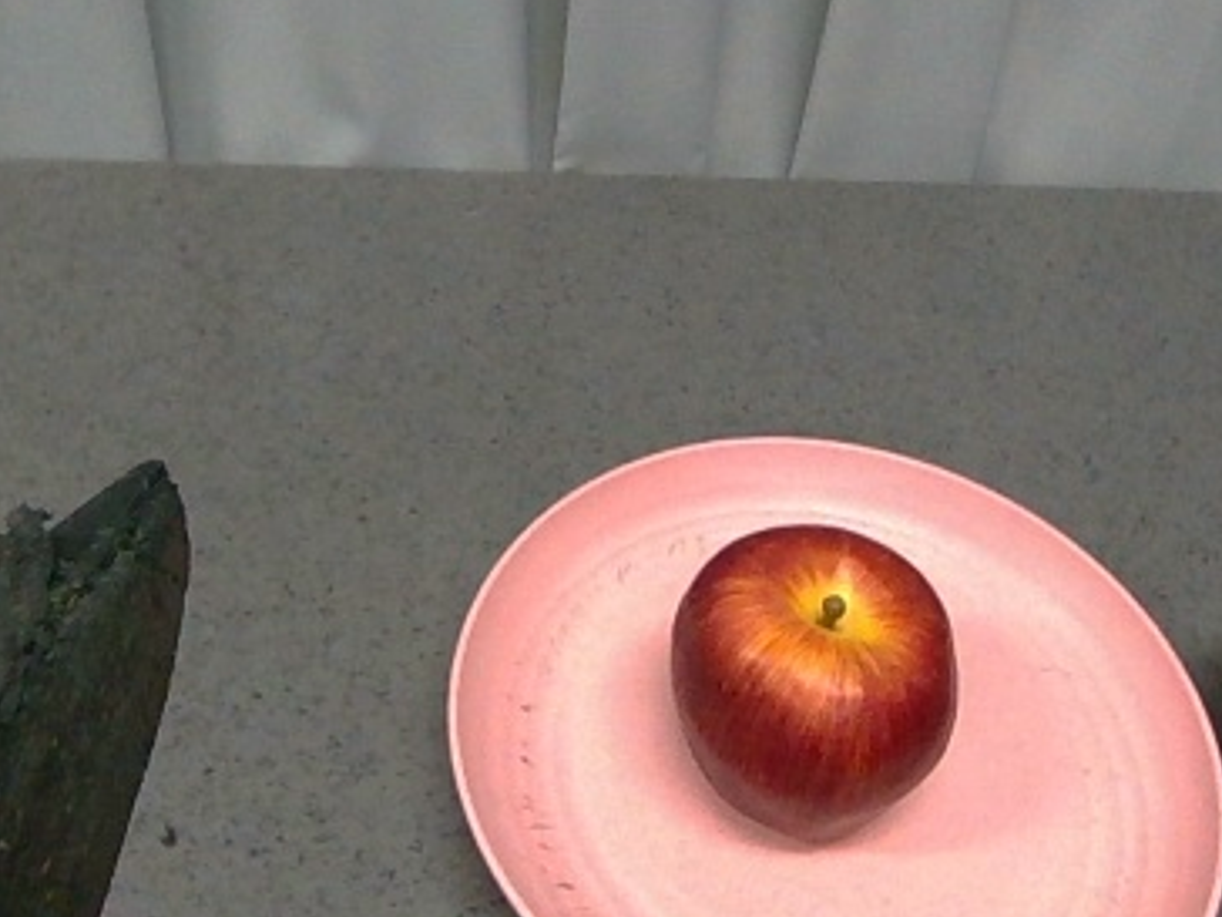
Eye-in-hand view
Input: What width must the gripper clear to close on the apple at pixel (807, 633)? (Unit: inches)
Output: 3.0
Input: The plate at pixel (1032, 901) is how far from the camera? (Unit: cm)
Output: 36.9
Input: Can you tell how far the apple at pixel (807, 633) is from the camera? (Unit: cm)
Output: 36.1
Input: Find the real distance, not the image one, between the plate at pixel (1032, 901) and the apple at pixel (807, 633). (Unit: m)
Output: 0.101
